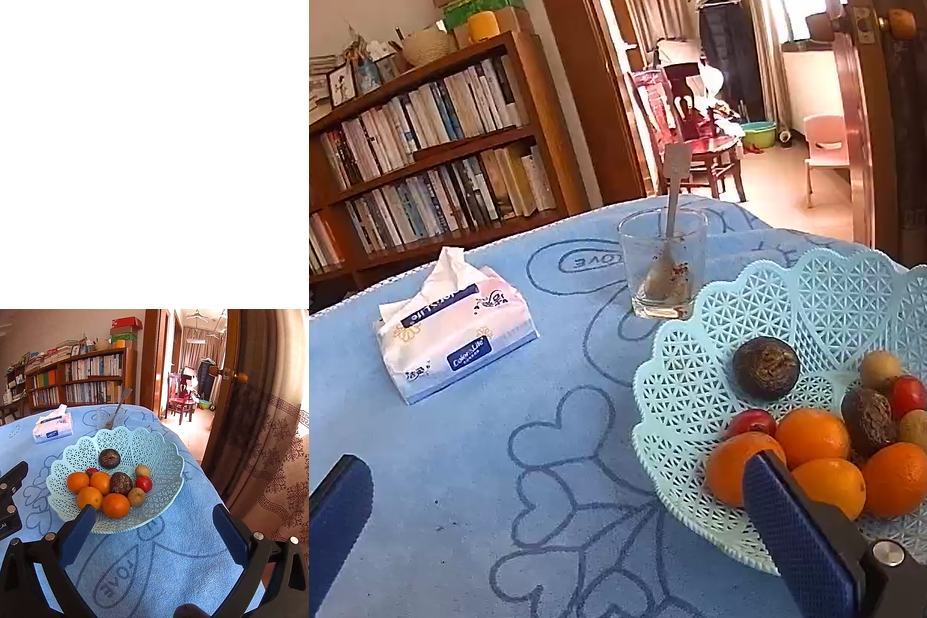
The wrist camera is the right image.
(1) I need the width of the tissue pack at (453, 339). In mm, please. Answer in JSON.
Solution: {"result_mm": 123}
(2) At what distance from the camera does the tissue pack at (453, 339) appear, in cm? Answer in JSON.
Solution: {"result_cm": 36.2}
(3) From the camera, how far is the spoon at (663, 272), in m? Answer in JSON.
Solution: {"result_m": 0.345}
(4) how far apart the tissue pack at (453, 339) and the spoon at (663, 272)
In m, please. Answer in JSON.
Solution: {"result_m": 0.172}
